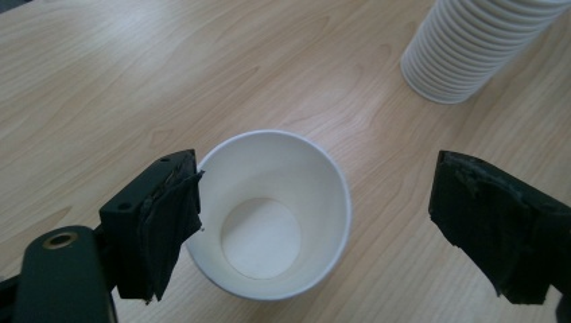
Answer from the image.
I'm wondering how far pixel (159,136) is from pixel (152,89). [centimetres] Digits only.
4.5
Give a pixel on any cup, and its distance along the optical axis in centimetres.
(270,216), 20.2 centimetres
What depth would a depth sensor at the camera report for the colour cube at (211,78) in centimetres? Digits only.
no colour cube visible
